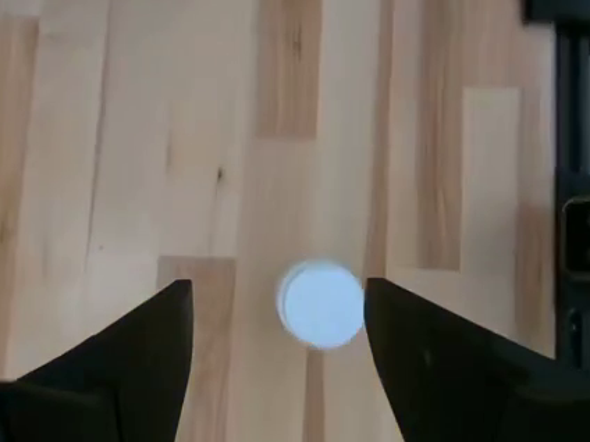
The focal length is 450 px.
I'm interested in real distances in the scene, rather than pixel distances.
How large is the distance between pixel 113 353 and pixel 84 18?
0.894ft

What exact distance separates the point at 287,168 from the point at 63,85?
148 mm

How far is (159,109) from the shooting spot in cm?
26.7

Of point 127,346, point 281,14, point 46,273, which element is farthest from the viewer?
point 281,14

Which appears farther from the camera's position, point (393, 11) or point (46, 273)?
point (393, 11)

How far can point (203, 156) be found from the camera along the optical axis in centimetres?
26.7

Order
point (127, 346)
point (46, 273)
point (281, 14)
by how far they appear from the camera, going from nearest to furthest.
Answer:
point (127, 346)
point (46, 273)
point (281, 14)

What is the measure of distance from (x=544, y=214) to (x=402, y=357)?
9.17 inches

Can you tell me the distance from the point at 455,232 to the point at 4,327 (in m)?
0.273

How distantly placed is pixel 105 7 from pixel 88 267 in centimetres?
16.3

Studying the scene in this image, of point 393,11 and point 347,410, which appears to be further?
point 393,11

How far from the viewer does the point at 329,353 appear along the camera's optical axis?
26.4cm

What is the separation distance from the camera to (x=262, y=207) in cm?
26.7

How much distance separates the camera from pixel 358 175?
274 millimetres

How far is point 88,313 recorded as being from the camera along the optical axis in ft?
0.831

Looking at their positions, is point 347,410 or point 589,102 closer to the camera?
point 347,410

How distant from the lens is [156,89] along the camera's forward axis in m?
0.268

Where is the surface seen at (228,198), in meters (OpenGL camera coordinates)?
(-0.040, 0.014, -0.266)

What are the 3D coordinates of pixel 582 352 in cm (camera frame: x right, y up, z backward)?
(16.2, -7.5, -27.5)

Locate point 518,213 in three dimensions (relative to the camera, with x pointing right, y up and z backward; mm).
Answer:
(130, 4, -280)

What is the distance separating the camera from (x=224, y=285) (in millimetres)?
262

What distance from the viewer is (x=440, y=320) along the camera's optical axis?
8.4cm

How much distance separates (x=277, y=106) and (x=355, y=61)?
5.5 centimetres
